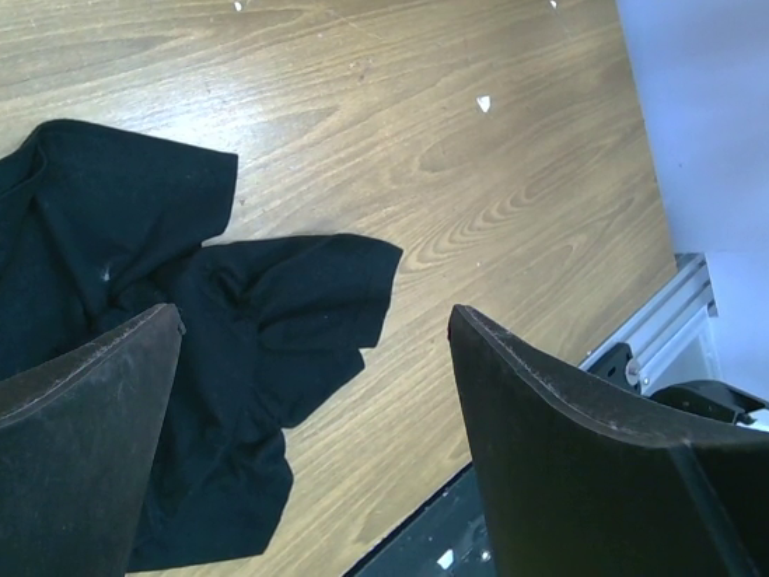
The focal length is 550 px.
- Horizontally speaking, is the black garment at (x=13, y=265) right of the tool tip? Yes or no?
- no
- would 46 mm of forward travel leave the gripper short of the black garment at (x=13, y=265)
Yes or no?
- yes
